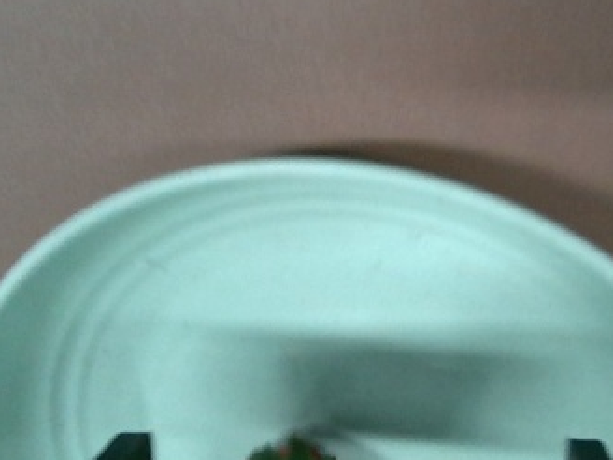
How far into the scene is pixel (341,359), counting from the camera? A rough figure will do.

Approx. 7 inches

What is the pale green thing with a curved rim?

It looks like a plate.

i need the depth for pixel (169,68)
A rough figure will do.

Approx. 7 inches

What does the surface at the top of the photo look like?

It is a plain, brownish surface.

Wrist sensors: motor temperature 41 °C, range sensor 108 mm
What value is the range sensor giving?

108 mm

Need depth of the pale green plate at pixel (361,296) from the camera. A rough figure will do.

Approx. 7 inches

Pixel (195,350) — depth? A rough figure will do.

Approx. 8 inches

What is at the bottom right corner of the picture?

A small, dark, blurry shape, probably the tip of one of the gripper's fingers.

